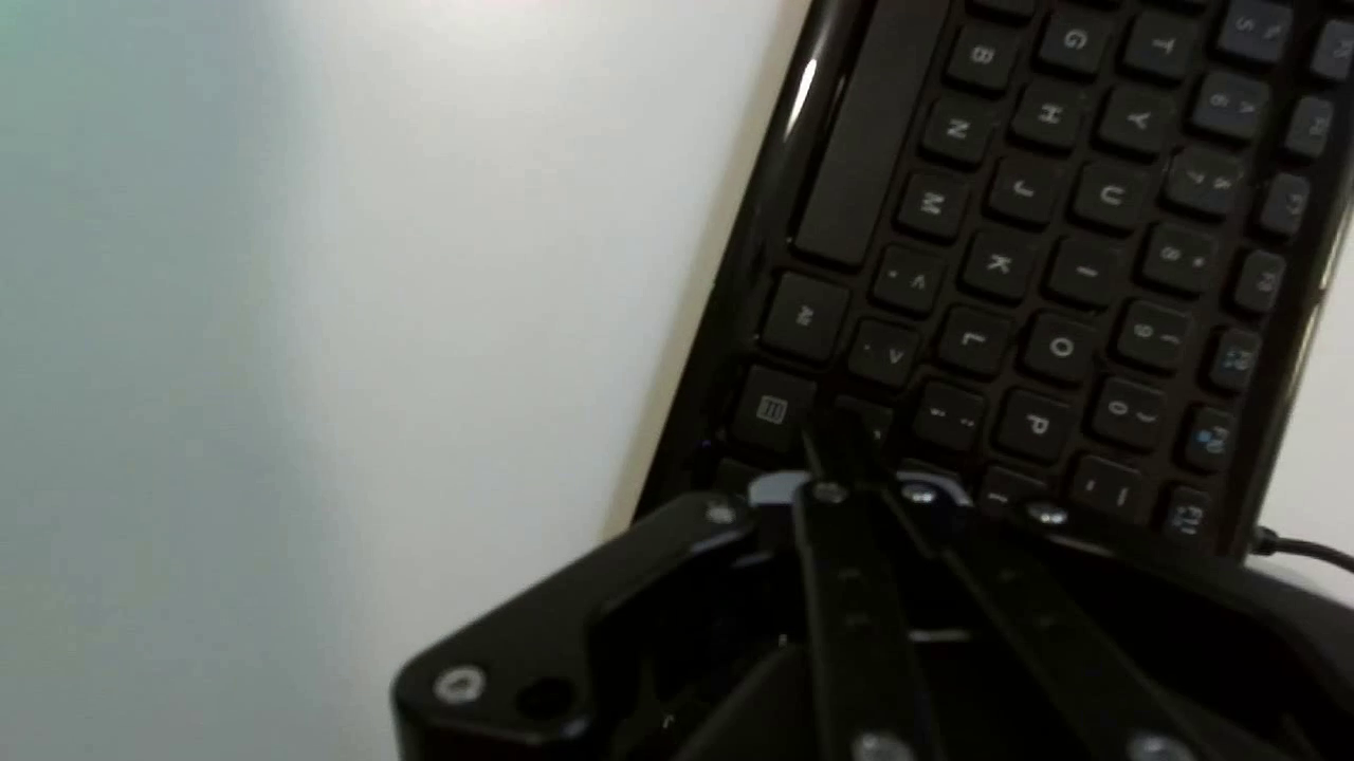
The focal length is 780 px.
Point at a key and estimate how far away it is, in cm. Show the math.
Pixel: (1001, 264)
Edge pixels: (969, 254), (1030, 274)
Size in pixels = sqrt((1030 - 969)^2 + (274 - 254)^2) = 64 px
True size ≈ 1.5 cm
Distance from the camera = focal length * true size / size in pixels = 780 * 1.5 / 64 = 18.3 cm
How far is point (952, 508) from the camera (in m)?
0.12
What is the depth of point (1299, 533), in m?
0.19
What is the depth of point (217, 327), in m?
0.20
